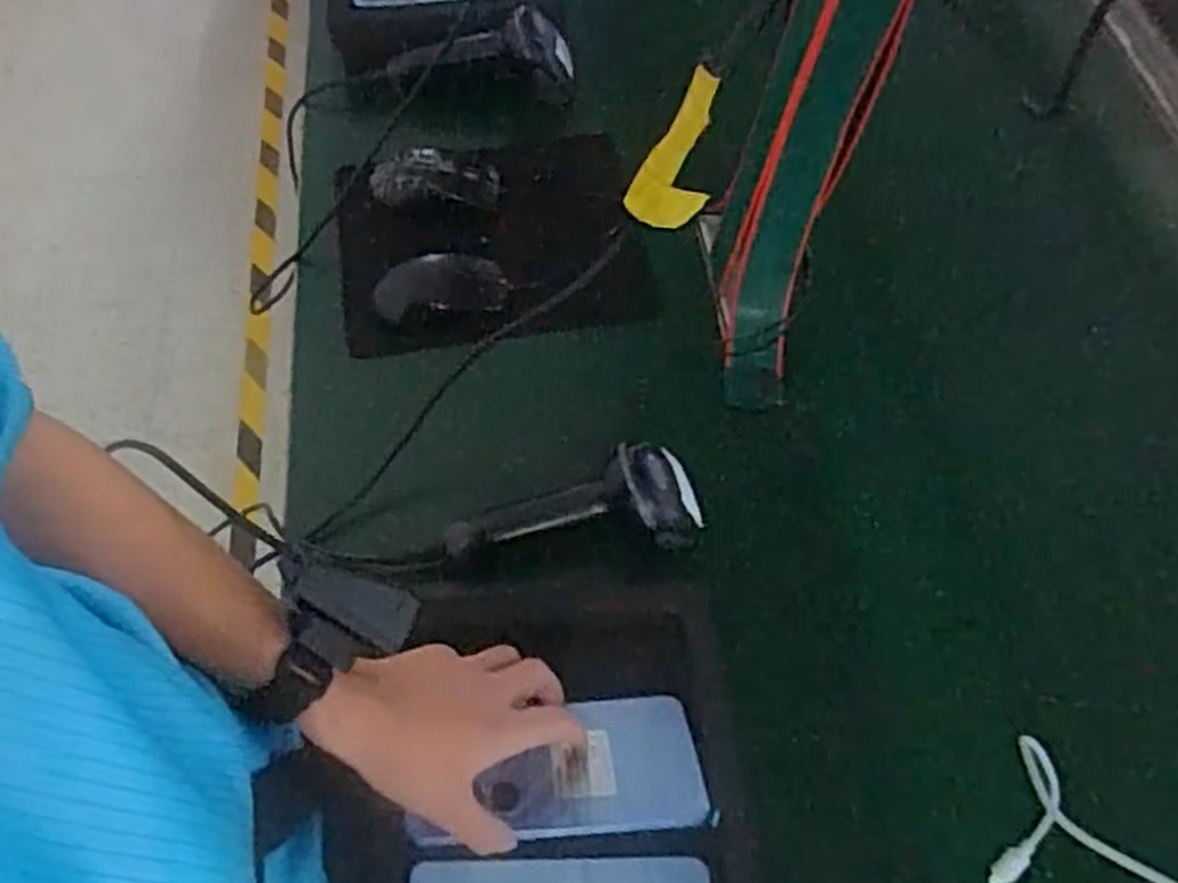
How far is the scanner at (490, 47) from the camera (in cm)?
84.5
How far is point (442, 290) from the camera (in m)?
0.716
